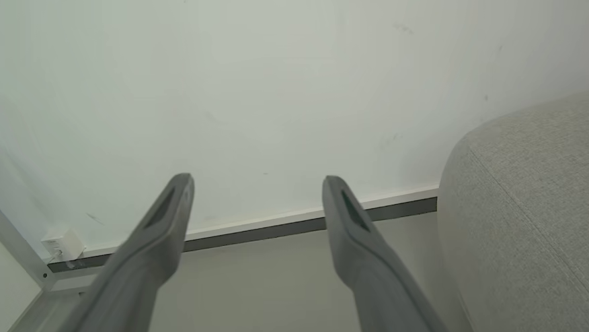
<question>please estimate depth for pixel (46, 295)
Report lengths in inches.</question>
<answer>32.9 in</answer>
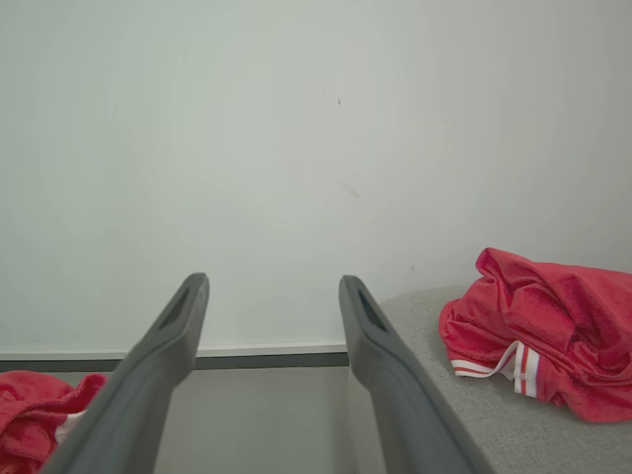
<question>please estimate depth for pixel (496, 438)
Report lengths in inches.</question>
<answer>10.1 in</answer>
